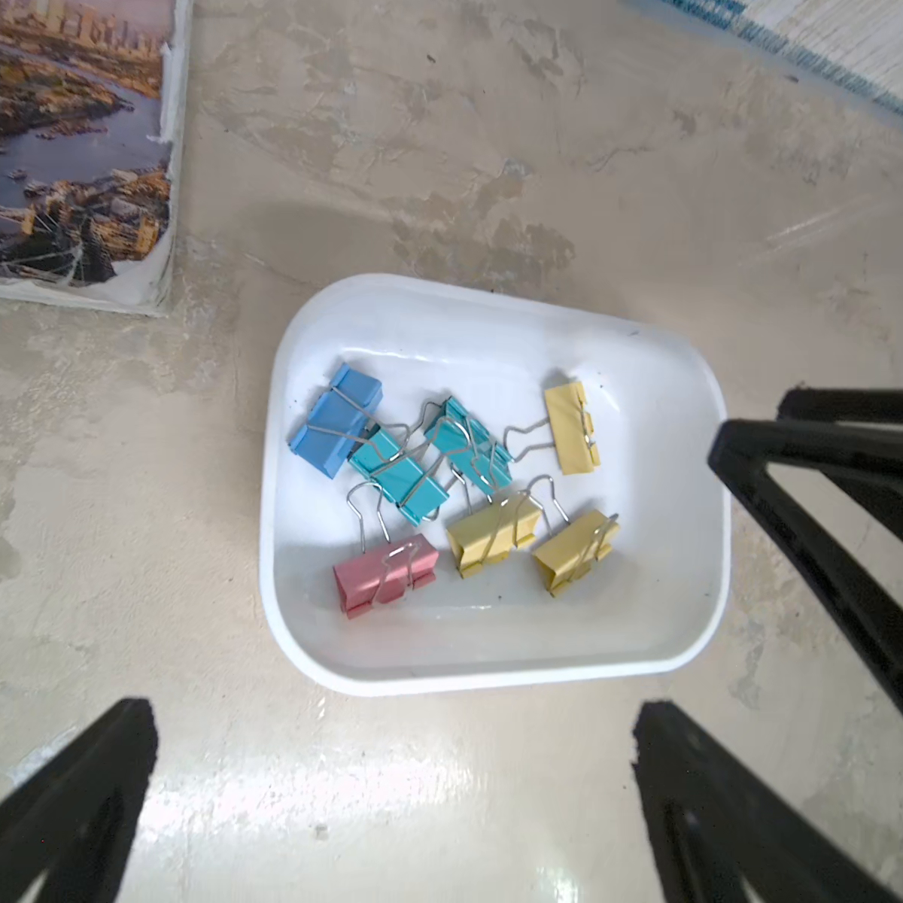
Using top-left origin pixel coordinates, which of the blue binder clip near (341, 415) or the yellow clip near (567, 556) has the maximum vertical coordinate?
the yellow clip

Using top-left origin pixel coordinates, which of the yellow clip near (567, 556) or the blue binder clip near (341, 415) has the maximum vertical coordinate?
the yellow clip

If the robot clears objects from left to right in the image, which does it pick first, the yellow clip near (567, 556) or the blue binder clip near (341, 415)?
the blue binder clip

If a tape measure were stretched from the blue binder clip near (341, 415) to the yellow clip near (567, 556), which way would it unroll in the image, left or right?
right

